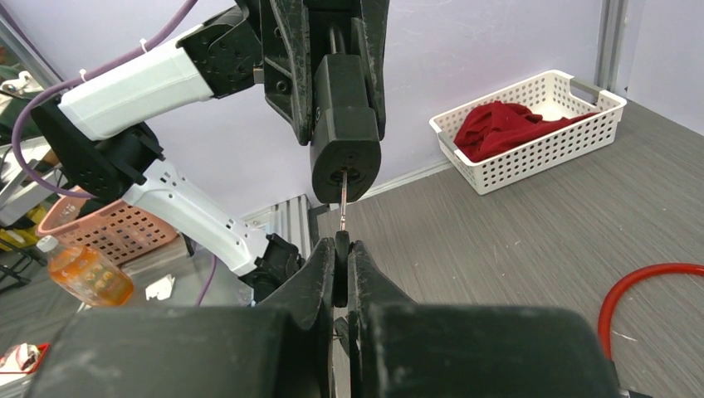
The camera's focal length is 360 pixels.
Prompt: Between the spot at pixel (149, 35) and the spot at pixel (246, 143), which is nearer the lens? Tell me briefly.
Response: The spot at pixel (149, 35) is nearer the lens.

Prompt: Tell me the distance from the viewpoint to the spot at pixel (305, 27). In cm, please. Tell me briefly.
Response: Roughly 17.0 cm.

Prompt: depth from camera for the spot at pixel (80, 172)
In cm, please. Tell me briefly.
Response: I'd say 41.0 cm.

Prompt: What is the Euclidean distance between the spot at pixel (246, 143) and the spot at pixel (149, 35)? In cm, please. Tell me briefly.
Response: Just about 25.9 cm.

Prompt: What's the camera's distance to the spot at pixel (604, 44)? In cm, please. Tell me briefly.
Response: 74.0 cm from the camera.

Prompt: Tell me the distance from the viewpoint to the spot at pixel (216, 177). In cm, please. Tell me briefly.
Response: 81.6 cm from the camera.

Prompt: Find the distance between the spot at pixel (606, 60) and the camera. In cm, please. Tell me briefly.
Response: The camera is 75.7 cm from the spot at pixel (606, 60).

